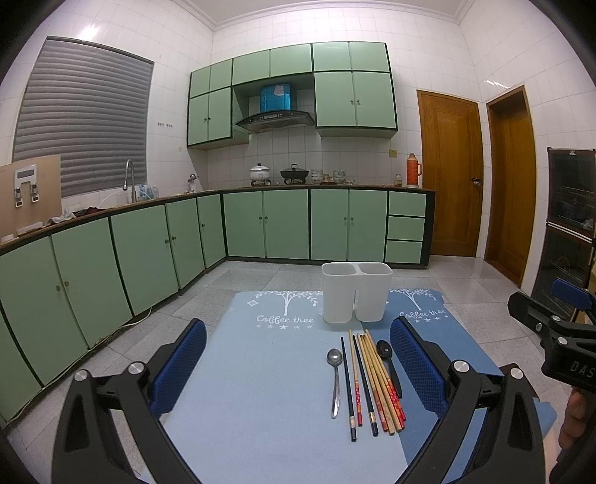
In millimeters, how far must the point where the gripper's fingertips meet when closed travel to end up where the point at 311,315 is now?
412

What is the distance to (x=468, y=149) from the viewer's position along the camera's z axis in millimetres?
1959

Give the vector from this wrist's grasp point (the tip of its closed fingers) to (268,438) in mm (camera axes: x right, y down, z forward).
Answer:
(-39, 210, 96)

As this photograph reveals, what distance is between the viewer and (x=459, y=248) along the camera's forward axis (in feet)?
7.724

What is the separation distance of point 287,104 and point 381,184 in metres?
1.353

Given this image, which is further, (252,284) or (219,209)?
(219,209)

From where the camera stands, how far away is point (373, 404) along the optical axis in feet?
0.895

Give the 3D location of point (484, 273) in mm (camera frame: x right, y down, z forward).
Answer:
(1983, 210, 1819)

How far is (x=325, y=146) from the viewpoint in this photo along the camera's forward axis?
237.6 cm

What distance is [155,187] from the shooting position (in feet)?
6.193

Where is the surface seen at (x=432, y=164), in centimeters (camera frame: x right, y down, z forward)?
(154.7, -102.2, 215.2)

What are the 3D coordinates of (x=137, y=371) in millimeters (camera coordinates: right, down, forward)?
(-59, 43, 60)

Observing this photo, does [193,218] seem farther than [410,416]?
Yes

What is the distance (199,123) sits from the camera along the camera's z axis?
2.159m

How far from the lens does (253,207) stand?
2231mm

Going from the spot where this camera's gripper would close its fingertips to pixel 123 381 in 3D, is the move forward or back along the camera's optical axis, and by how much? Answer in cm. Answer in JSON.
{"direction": "back", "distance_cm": 7.7}

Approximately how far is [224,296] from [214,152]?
6.609 feet

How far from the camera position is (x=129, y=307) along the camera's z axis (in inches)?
46.14

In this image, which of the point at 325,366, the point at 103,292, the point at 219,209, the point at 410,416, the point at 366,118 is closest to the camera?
the point at 410,416

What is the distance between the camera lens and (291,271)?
2115 millimetres

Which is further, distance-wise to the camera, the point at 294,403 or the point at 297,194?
the point at 297,194

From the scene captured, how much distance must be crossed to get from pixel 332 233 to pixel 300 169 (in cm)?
76.1

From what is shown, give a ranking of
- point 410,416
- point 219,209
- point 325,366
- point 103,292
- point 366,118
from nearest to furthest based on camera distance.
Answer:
1. point 410,416
2. point 325,366
3. point 103,292
4. point 366,118
5. point 219,209

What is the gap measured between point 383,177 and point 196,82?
2525 mm

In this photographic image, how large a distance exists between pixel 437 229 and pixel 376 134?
131.9 centimetres

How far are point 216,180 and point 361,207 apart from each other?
1.918 m

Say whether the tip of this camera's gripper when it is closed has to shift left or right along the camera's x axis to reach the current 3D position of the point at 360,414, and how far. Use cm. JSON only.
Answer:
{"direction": "right", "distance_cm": 8.9}
